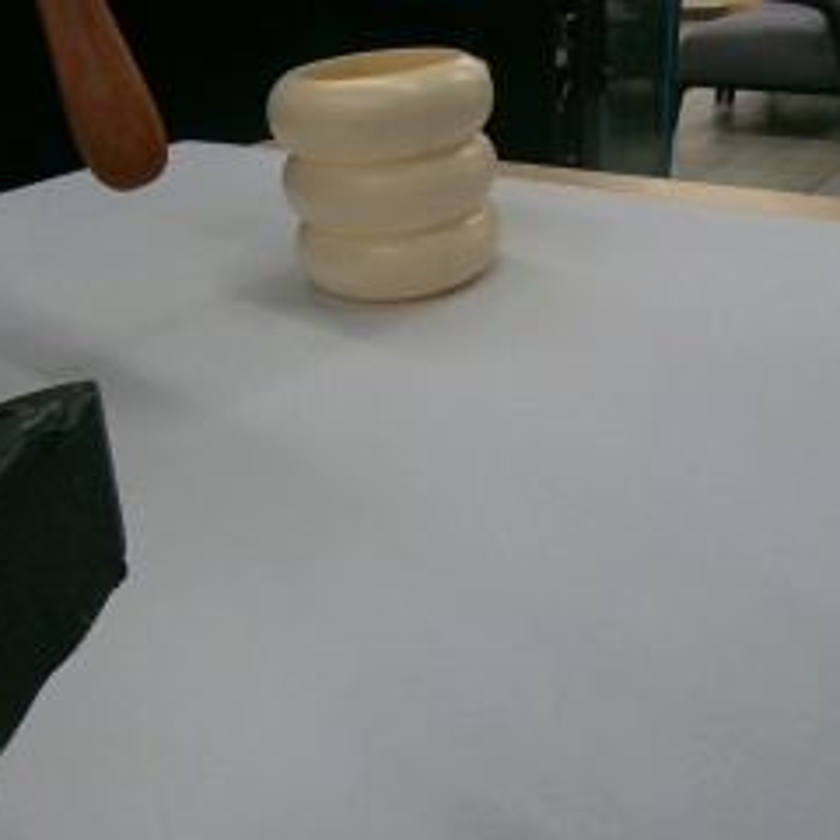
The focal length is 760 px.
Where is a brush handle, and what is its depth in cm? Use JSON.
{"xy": [113, 117], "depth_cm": 25.8}
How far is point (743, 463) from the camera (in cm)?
23.5
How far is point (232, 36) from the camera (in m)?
1.041
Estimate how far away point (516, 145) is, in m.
1.586
